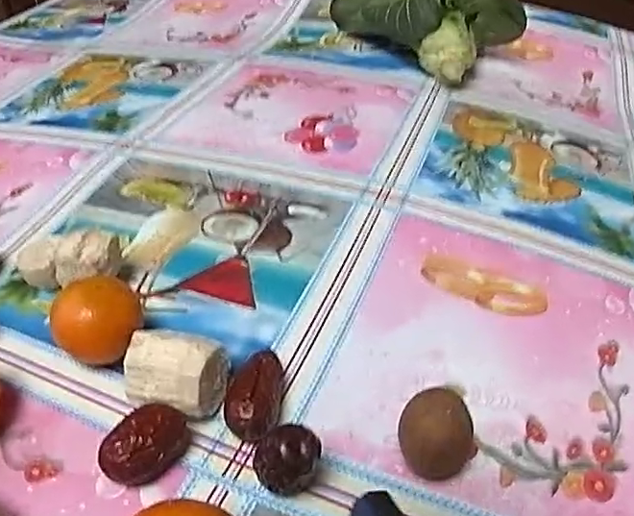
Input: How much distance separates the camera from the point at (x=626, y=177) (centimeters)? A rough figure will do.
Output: 32
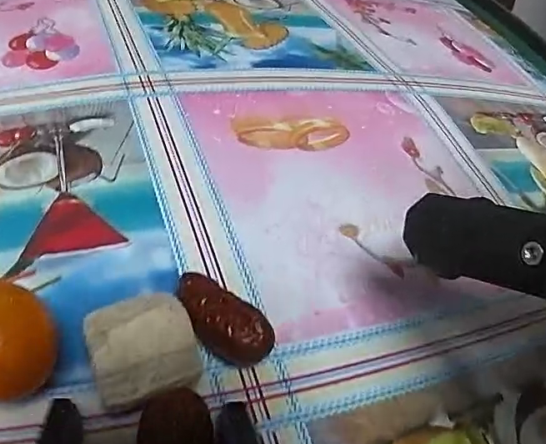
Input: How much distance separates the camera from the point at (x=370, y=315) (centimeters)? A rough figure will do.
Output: 16
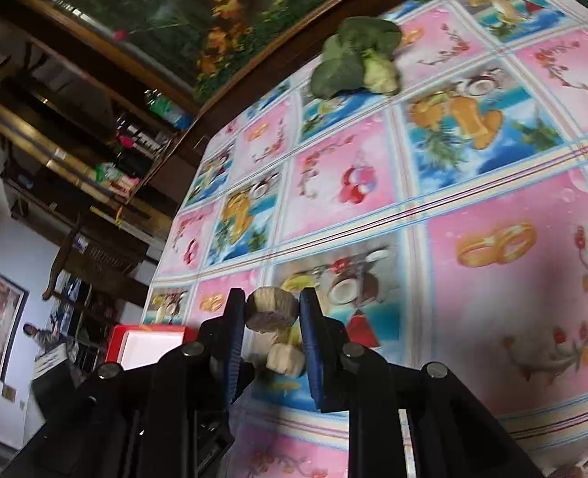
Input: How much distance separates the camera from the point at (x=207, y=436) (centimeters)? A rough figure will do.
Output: 13
